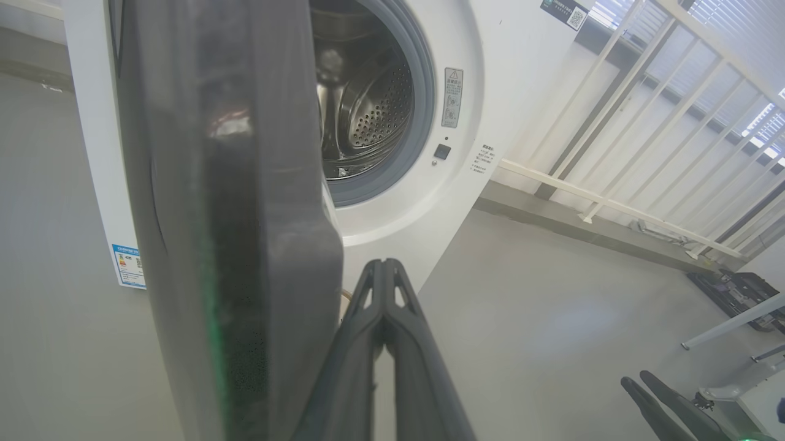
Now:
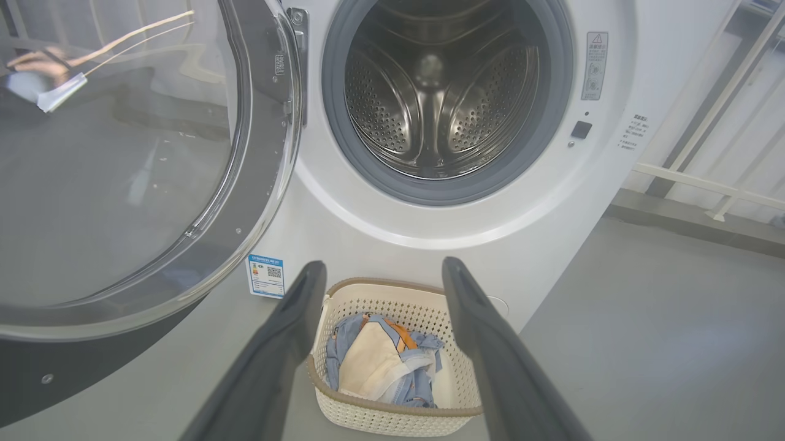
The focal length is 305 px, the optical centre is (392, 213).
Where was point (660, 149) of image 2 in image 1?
[546, 159]
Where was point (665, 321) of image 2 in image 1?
[526, 308]
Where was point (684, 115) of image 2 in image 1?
[568, 131]
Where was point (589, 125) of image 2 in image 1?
[448, 148]
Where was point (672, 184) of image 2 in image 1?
[555, 189]
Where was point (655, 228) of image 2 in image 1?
[536, 226]
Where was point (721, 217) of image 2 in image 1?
[589, 219]
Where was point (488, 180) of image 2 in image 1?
[363, 188]
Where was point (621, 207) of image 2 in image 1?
[510, 207]
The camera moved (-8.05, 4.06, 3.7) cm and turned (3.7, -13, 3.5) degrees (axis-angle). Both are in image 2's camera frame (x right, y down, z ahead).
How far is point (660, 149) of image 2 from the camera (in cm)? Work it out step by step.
Same point in image 1: (546, 159)
Lens distortion: too large to triangulate
Depth by eye ≈ 125.3 cm
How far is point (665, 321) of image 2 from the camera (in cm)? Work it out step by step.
Same point in image 1: (526, 308)
Lens distortion: too large to triangulate
Depth by eye ≈ 78.4 cm
